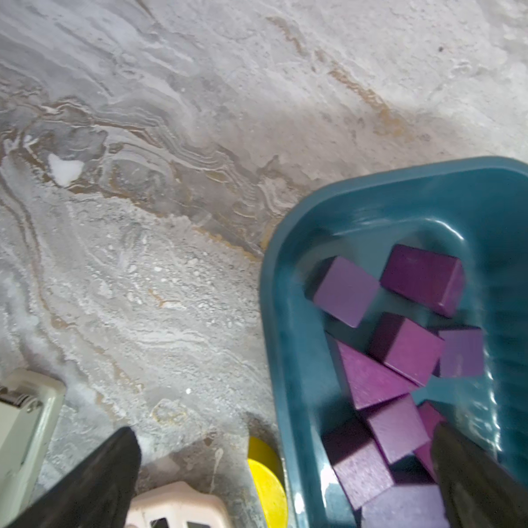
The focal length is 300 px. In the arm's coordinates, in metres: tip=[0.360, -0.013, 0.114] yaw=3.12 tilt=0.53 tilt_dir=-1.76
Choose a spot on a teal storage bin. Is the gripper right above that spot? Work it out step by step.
Teal storage bin: at (481, 210)
Where the gripper would land: (277, 395)
Error right in the image ≈ 0.128 m
Error up in the image ≈ 0.089 m
Image right, in the arm's axes = (cos(yaw), sin(yaw)) = (cos(3.12), sin(3.12)) = (-1.000, 0.022)
Image up, in the arm's axes = (-sin(yaw), cos(yaw)) = (-0.022, -1.000)
Move = error right × image right + error up × image up = 0.128 × (-1.000, 0.022) + 0.089 × (-0.022, -1.000) = (-0.130, -0.086) m
Target = tip + move = (0.360, -0.013) + (-0.130, -0.086) = (0.230, -0.099) m
Length of the move = √((-0.130)² + (-0.086)²) = 0.156 m
Lined up (within 0.02 m)? 0.156 ≥ 0.02, so no
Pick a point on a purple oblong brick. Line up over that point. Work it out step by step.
Purple oblong brick: at (425, 276)
Where the gripper would land: (277, 395)
Error right in the image ≈ 0.096 m
Error up in the image ≈ 0.051 m
Image right, in the arm's axes = (cos(yaw), sin(yaw)) = (cos(3.12), sin(3.12)) = (-1.000, 0.022)
Image up, in the arm's axes = (-sin(yaw), cos(yaw)) = (-0.022, -1.000)
Move = error right × image right + error up × image up = 0.096 × (-1.000, 0.022) + 0.051 × (-0.022, -1.000) = (-0.097, -0.049) m
Target = tip + move = (0.360, -0.013) + (-0.097, -0.049) = (0.263, -0.062) m
Length of the move = √((-0.097)² + (-0.049)²) = 0.109 m
Already lined up (within 0.02 m)? 0.109 ≥ 0.02, so no
